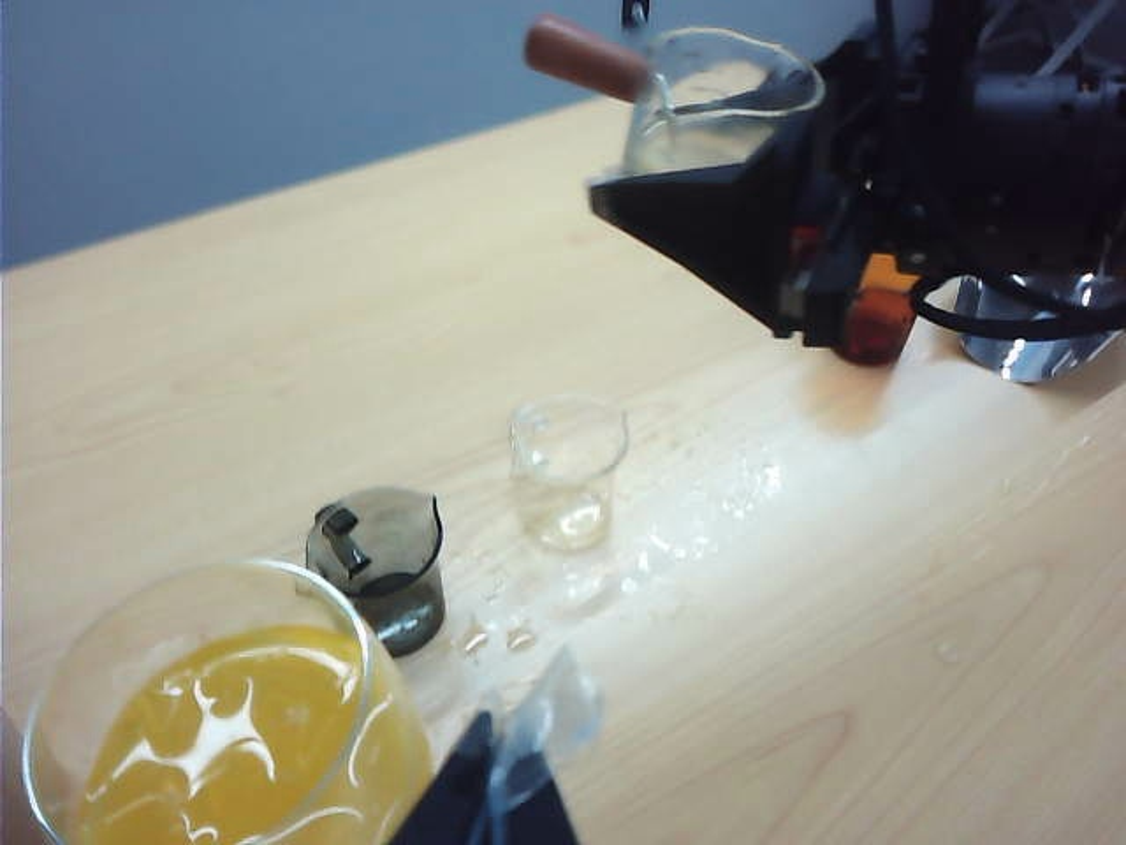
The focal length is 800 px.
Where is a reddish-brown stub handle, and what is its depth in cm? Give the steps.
Pixel: (565, 51)
Opposite edges: (526, 36), (646, 78)
Size in the image = √((646 - 526)² + (78 - 36)²) = 127 px
Real size ≈ 4.6 cm
Depth = focal length · real size / size in the image = 800 · 4.6 / 127 = 29.0 cm
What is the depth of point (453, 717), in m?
0.362
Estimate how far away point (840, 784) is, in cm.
34.5
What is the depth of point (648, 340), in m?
0.548
